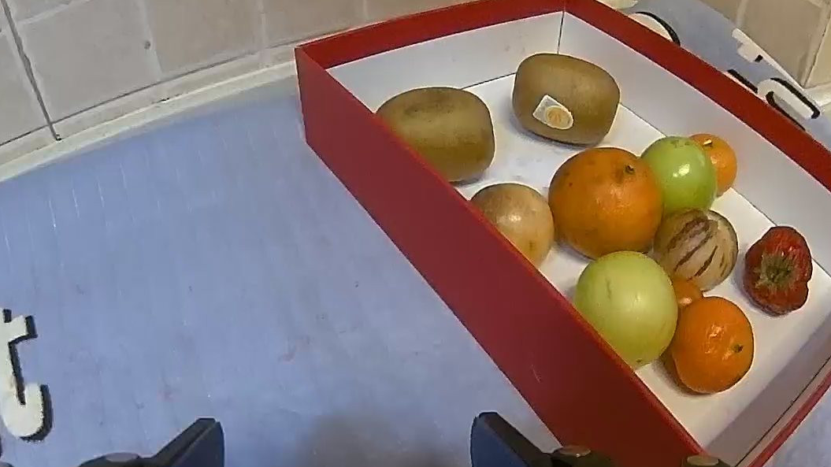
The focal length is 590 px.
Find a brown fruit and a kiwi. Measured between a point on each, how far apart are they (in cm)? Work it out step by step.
Brown fruit: pixel (513, 209), depth: about 25.1 cm
Kiwi: pixel (444, 124), depth: about 28.6 cm
Offset across the image: about 5.4 cm
Depth offset = 28.6 - 25.1 = 3.5 cm
Distance = sqrt(offset across the image^2 + depth offset^2) = sqrt(5.4^2 + 3.5^2) = 6.4 cm
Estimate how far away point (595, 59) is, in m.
0.37
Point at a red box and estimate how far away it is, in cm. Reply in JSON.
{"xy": [610, 408], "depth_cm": 17.5}
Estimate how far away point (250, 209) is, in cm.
31.3
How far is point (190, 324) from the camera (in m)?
0.27
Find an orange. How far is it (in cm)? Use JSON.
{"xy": [606, 198], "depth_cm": 24.3}
